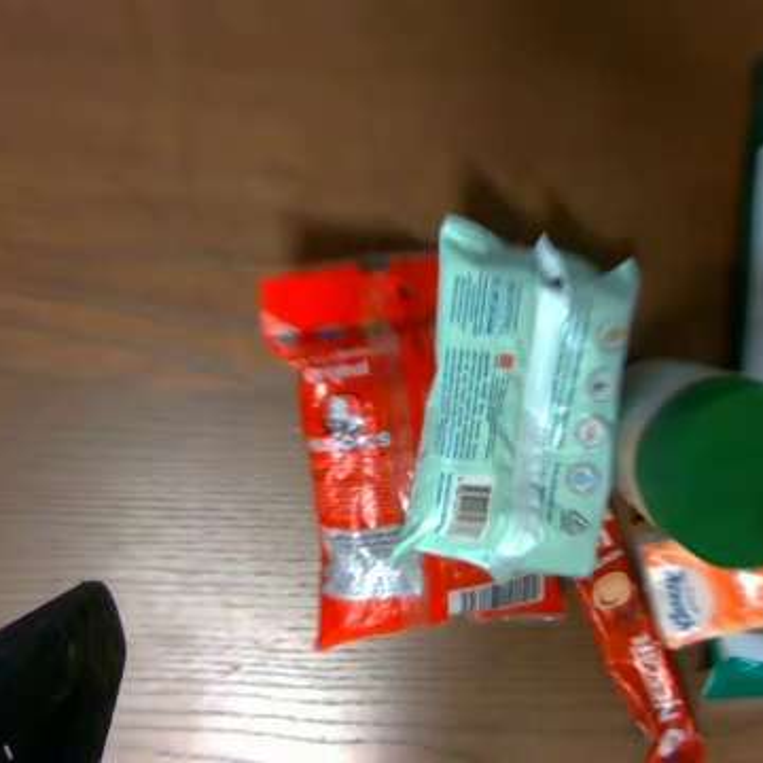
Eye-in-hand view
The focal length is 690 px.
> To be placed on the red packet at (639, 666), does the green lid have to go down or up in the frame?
Down.
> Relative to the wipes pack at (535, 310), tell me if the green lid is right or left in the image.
Right.
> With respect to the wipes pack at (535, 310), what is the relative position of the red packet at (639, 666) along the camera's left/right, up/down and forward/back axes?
57mm right, 161mm down, 64mm forward.
